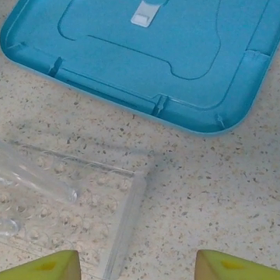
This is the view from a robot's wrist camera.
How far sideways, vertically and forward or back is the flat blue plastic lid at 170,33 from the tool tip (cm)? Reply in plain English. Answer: Should be 3.2 cm to the right, 4.7 cm up and 23.1 cm forward.
